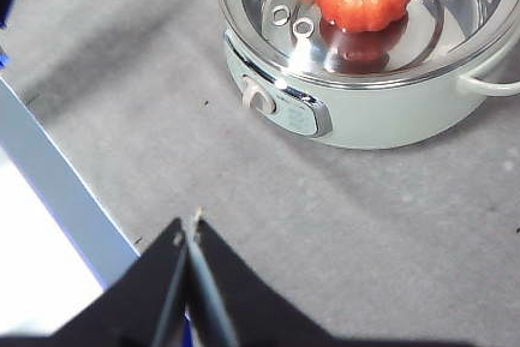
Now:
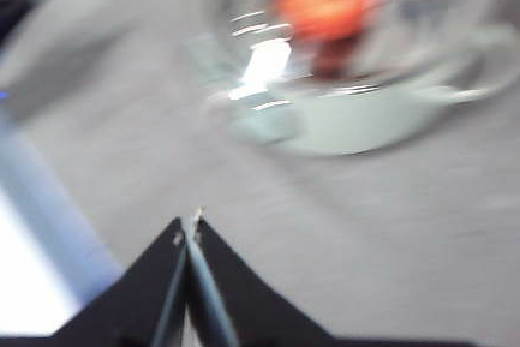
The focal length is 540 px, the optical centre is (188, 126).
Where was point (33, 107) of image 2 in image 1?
[66, 99]
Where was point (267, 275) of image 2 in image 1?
[302, 270]
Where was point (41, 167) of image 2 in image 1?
[74, 159]
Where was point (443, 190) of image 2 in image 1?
[488, 185]
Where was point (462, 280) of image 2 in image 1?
[507, 279]
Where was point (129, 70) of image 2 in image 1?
[161, 62]
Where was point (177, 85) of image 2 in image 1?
[209, 77]
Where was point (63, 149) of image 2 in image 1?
[95, 141]
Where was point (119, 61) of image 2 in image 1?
[151, 53]
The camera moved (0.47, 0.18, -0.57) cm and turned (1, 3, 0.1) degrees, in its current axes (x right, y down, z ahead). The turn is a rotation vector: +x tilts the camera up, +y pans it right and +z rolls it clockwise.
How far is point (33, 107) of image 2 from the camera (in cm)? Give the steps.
Match in image 1: (66, 99)
Lens distortion: small
Without the rotation = (66, 99) rotated by (-1, -3, -0.1) degrees = (36, 108)
Disparity in x = 36 − 33 = 3 px, too small to triangulate
Estimated depth ≈ 61.6 cm
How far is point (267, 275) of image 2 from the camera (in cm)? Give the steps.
Match in image 1: (302, 270)
Lens distortion: small
Without the rotation = (302, 270) rotated by (-1, -3, -0.1) degrees = (273, 279)
Disparity in x = 273 − 267 = 6 px, too small to triangulate
Estimated depth ≈ 48.3 cm
